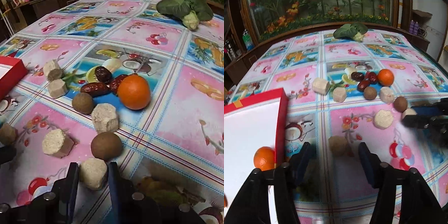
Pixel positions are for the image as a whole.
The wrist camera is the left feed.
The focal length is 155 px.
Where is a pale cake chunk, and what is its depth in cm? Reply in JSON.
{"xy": [93, 173], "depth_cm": 11.4}
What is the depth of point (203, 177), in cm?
10.5
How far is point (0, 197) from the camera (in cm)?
12.9
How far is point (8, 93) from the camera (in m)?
0.217
